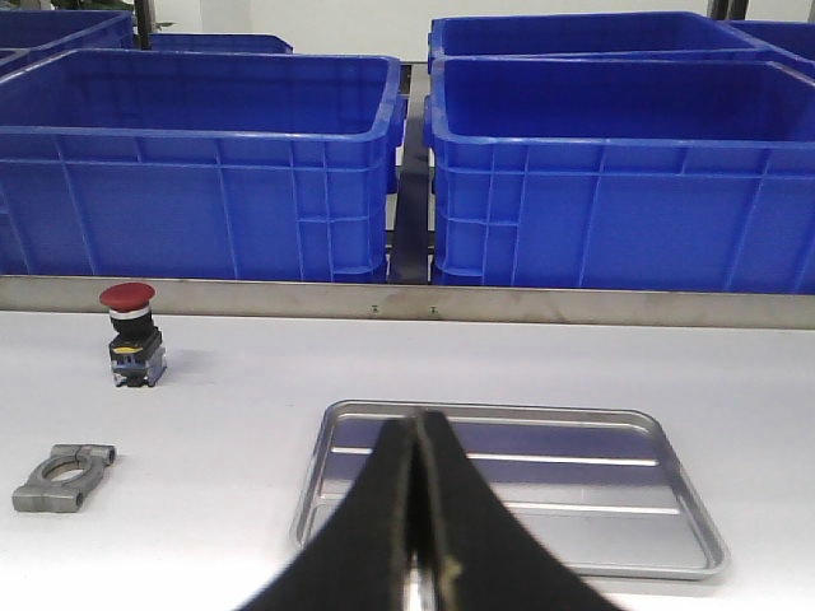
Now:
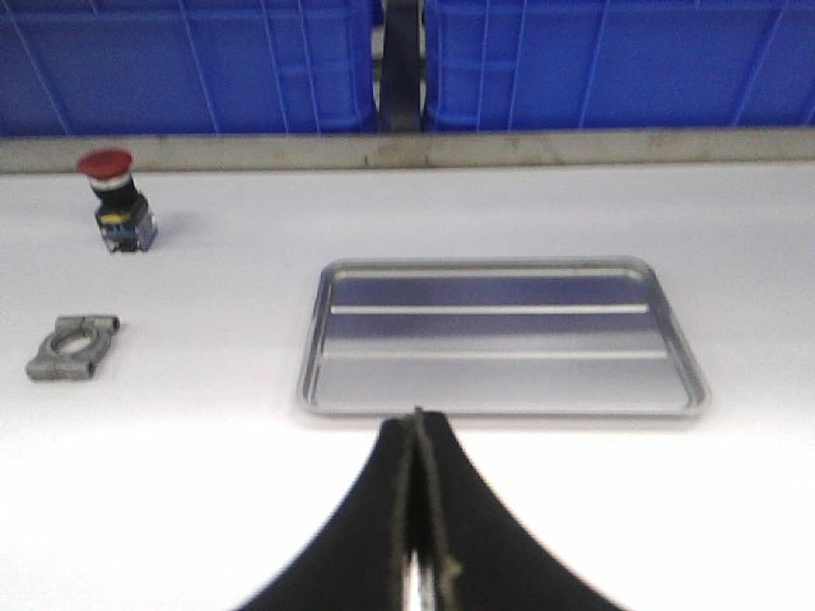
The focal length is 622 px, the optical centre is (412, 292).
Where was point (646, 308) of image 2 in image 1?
[655, 463]
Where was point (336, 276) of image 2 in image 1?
[339, 417]
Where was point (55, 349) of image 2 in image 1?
[46, 477]
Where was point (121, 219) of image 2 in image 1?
[134, 351]
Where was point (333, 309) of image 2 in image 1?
[333, 450]
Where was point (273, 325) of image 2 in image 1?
[272, 462]
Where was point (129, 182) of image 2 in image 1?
[147, 314]
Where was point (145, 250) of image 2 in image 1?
[152, 385]
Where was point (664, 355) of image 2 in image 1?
[676, 512]
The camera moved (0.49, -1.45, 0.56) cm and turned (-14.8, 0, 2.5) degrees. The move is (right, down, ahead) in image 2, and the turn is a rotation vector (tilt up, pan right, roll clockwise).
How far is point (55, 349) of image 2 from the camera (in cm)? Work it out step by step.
Same point in image 1: (46, 477)
Lens distortion: small
Corrected for the turn = (46, 477) rotated by (14.8, 0, -2.5) degrees = (67, 326)
Shift in y = 326 - 349 = -23 px
Pixels from centre = 326 - 292 = 34 px
Depth = (focal length · move down - pixels from centre · move ahead) / shift = (622 · (-1.45) - 34 · 0.56) / (-23) = (-901.9 - 19.04) / (-23) = -920.94 / (-23) = 40.0 cm
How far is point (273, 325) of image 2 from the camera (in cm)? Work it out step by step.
Same point in image 1: (272, 462)
Lens distortion: small
Corrected for the turn = (272, 462) rotated by (14.8, 0, -2.5) degrees = (281, 303)
Shift in y = 303 - 325 = -22 px
Pixels from centre = 303 - 292 = 11 px
Depth = (focal length · move down - pixels from centre · move ahead) / shift = (622 · (-1.45) - 11 · 0.56) / (-22) = (-901.9 - 6.16) / (-22) = -908.06 / (-22) = 41.3 cm
